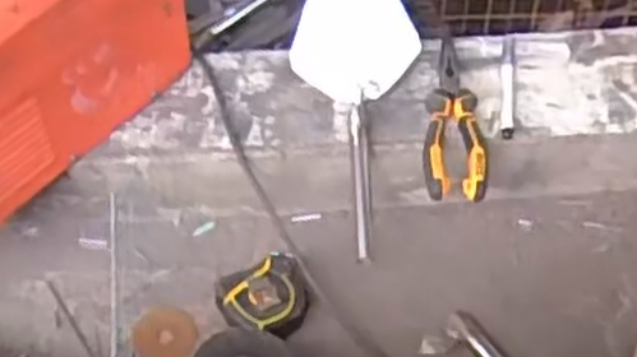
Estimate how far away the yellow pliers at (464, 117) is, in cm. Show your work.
Opposite edges: (445, 29), (445, 197)
Real size across the view ≈ 16.3 cm
Size in the image = 197 - 29 = 168 px
Focal length ≈ 940 px
Depth = focal length · real size / size in the image = 940 · 16.3 / 168 = 91.2 cm
